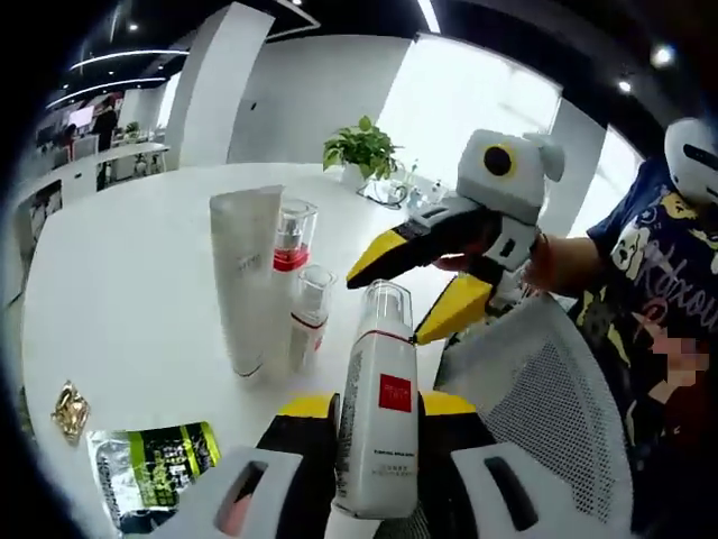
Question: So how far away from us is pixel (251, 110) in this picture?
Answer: Close to 92 in.

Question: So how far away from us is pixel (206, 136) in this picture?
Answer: Close to 69 in.

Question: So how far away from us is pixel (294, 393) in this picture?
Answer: Close to 9 in.

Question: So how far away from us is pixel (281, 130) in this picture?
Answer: Close to 95 in.

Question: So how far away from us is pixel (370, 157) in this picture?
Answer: Close to 40 in.

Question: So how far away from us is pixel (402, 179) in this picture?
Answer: Close to 53 in.

